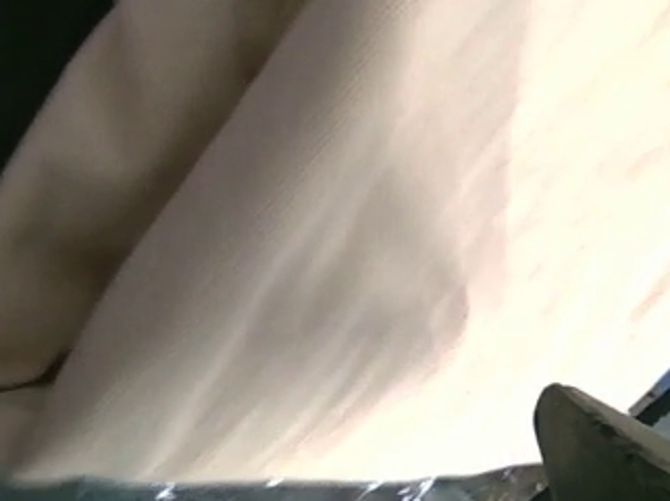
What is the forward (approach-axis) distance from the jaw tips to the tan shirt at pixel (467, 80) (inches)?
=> About 1.0 inches, forward only.
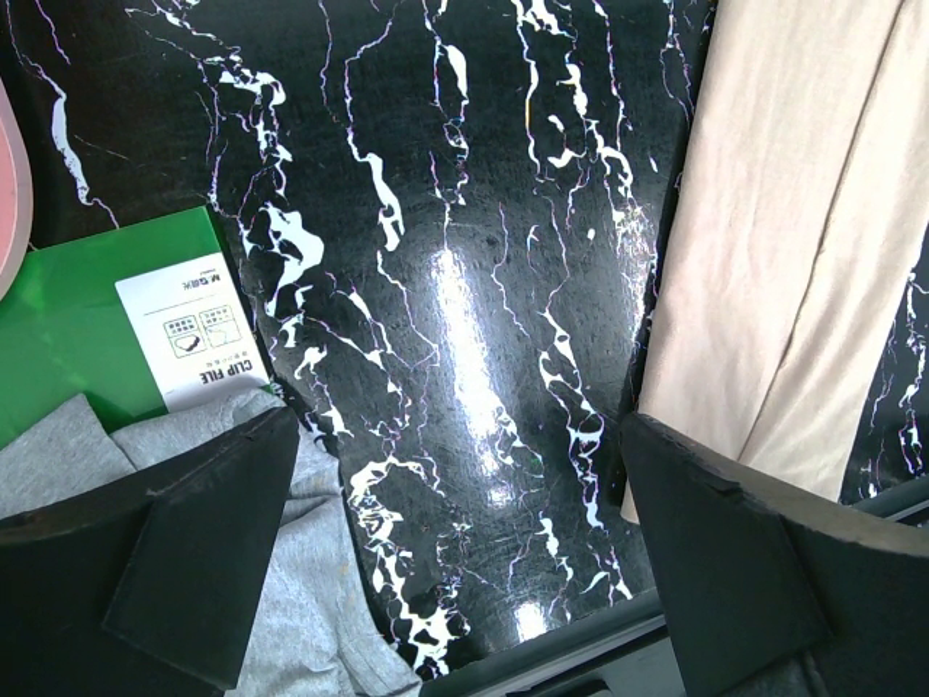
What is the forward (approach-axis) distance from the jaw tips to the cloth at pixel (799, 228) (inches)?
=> About 8.8 inches, forward only.
